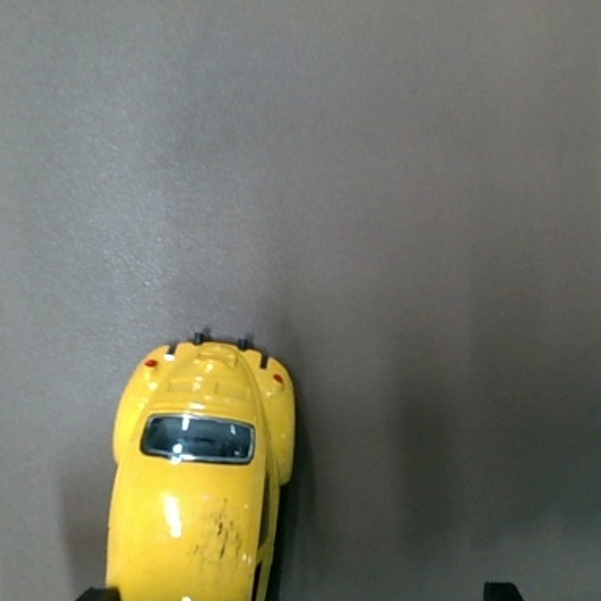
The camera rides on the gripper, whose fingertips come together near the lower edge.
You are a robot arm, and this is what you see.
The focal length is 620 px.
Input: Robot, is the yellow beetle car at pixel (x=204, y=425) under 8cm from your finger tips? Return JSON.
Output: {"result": true}
